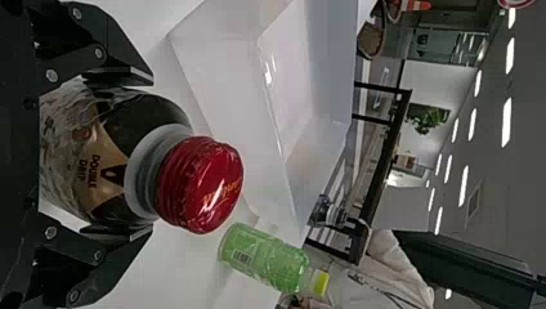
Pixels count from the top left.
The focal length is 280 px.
**Question:** Could you figure out which of pixel column 146, row 211 and pixel column 260, row 151 is farther away?
**Answer:** Pixel column 260, row 151

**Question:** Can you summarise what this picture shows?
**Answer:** A black gripper holds a dark bottle with a red cap near a green bottle and a white bin, with an indoor room behind them.

**Question:** What's the depth of pixel column 392, row 166 in this frame? Use cm. Spell it out.
**Answer:** One hundred eighty-one centimetres

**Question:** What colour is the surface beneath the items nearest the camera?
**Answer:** White

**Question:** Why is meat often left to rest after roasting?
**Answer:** Resting helps the meat keep its juices when it is sliced.

**Question:** I'm trying to figure out if pixel column 529, row 161 or pixel column 515, row 124 is closer to the camera. Which?
**Answer:** Pixel column 529, row 161

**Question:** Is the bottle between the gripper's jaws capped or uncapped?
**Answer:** Capped

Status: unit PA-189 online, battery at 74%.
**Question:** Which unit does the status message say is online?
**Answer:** PA-189

**Question:** Out of the red-capped bottle near column 144, row 155 and pixel column 528, row 157, which one is the farther away?
**Answer:** Pixel column 528, row 157

